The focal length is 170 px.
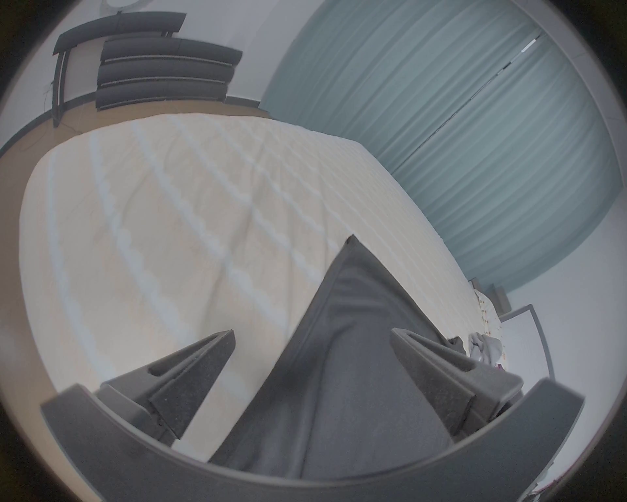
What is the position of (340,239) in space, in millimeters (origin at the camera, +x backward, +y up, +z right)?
(-298, 22, 48)

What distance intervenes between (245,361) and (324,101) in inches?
74.13

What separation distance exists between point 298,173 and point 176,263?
287 mm

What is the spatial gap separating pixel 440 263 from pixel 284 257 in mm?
764

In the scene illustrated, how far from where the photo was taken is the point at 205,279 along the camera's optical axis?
144 millimetres

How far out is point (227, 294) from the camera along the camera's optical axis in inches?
5.90

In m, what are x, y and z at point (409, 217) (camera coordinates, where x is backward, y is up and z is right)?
(-0.708, 0.155, 0.445)

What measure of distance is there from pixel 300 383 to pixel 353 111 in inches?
68.75

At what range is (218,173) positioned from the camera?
0.218 m

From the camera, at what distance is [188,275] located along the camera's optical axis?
13.6 centimetres

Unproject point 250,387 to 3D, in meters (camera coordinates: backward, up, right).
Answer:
(-0.119, -0.119, -0.055)

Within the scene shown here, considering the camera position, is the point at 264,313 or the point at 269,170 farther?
the point at 269,170

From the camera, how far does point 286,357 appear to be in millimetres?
146

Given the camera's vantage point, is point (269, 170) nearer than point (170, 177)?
No

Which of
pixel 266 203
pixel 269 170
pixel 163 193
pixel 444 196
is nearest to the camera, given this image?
pixel 163 193

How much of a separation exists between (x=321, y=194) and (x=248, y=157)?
0.159 m

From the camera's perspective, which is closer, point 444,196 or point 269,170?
point 269,170

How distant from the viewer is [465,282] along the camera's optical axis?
955 millimetres

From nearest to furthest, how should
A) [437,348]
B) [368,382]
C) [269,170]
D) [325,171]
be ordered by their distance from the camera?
[437,348], [368,382], [269,170], [325,171]

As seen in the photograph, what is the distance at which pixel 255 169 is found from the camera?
26.8 cm

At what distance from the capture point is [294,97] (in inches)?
53.97

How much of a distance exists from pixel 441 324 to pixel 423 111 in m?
1.469

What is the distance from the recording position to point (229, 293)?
0.151m
